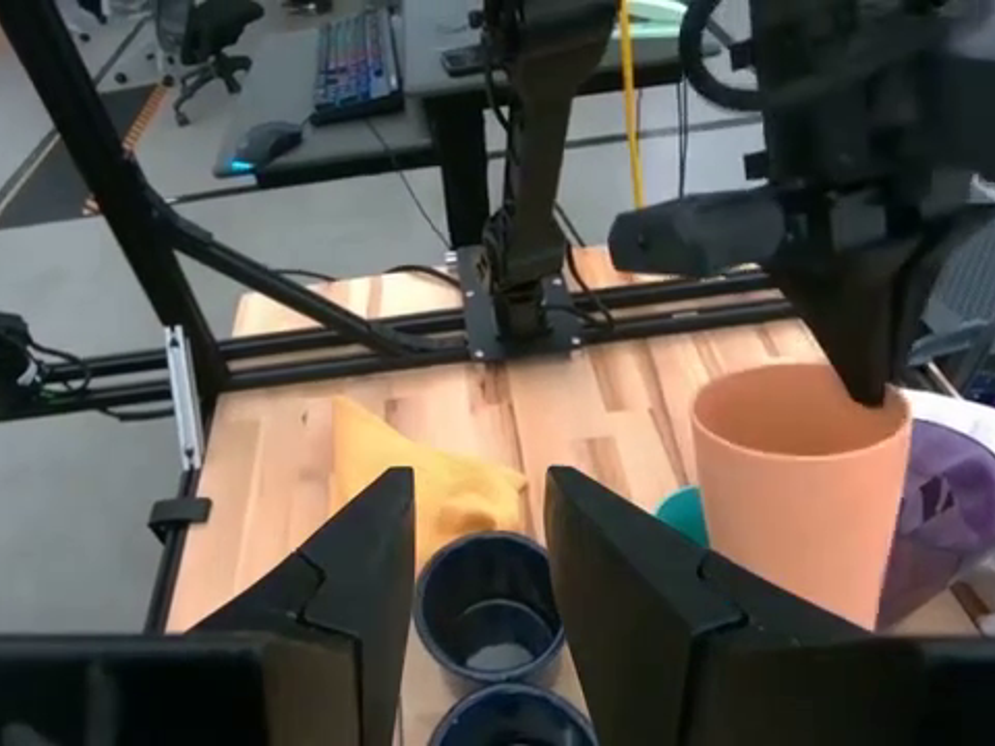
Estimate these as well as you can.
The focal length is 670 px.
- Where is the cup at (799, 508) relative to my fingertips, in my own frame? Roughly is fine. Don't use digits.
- right by five inches, then down by three inches, then forward by five inches
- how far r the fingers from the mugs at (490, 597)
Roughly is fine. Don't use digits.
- seventeen inches
